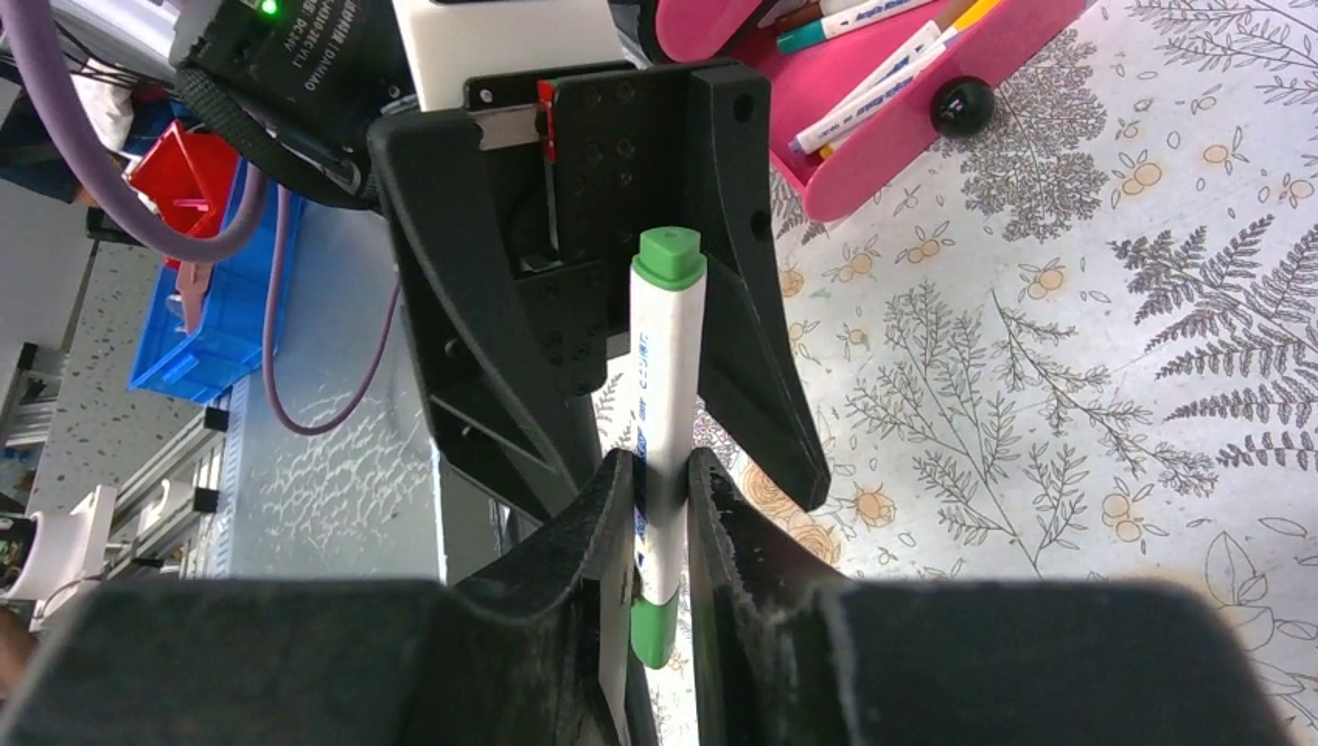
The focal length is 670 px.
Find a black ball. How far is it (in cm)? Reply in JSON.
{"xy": [962, 100], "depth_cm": 32.7}
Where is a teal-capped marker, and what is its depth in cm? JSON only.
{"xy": [665, 264], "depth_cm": 11.2}
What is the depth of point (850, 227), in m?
0.381
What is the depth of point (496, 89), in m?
0.166
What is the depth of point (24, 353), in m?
1.981
